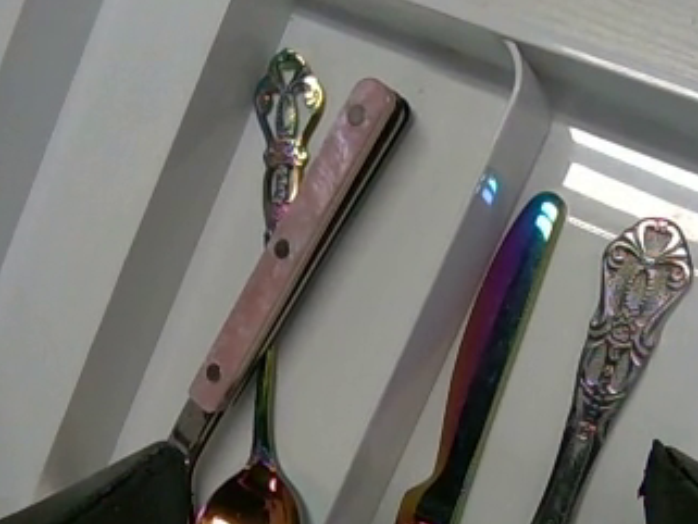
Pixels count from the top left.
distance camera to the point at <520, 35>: 23.2 cm
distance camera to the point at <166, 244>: 30.1 cm
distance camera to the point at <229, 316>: 27.8 cm
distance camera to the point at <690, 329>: 23.8 cm
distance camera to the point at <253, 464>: 28.6 cm
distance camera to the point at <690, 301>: 23.9 cm
